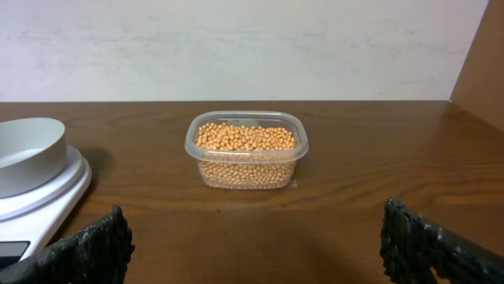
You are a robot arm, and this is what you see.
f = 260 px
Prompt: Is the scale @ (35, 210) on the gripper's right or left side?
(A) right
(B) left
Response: B

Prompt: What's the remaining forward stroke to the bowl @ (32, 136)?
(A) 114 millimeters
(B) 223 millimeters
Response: B

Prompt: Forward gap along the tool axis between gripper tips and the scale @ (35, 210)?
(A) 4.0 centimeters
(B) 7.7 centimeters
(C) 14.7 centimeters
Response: C

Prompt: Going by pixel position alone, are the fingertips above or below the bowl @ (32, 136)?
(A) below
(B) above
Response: A

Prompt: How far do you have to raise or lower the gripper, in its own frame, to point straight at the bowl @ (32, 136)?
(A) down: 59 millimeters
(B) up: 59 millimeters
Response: A

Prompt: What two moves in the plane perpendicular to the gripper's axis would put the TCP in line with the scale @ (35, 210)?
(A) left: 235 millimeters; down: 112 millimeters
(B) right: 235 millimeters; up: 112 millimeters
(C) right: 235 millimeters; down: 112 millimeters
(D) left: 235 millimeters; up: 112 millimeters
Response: A

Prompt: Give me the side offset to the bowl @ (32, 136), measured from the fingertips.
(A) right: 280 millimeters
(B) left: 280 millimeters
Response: B

